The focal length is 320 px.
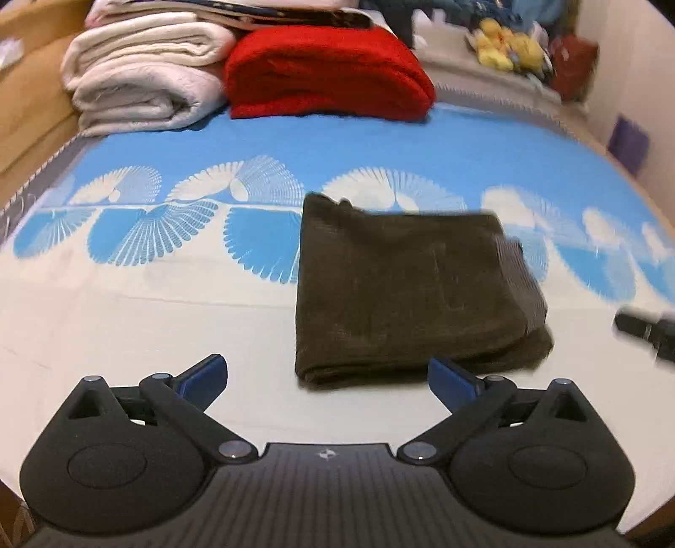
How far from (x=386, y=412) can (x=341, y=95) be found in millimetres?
787

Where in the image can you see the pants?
(416, 290)

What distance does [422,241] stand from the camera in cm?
40.4

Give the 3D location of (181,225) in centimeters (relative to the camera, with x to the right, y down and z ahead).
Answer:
(-26.0, -9.9, 49.6)

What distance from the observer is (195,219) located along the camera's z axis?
507mm

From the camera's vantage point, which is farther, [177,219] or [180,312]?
[177,219]

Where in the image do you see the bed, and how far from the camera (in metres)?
[147,319], 0.376 metres

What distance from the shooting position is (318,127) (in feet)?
2.46

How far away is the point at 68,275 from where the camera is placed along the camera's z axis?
1.352 feet

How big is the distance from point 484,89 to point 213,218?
1.31 meters

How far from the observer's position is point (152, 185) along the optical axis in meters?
0.58

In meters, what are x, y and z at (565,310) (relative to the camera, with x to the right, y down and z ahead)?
(0.389, 0.045, 0.410)

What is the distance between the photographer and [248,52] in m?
0.63

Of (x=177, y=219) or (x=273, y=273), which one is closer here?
(x=273, y=273)

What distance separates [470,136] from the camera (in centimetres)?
79.0

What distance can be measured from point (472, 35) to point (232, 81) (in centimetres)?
147.1

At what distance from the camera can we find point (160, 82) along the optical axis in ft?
2.11

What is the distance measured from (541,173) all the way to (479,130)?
252mm

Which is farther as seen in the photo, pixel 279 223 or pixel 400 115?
pixel 400 115
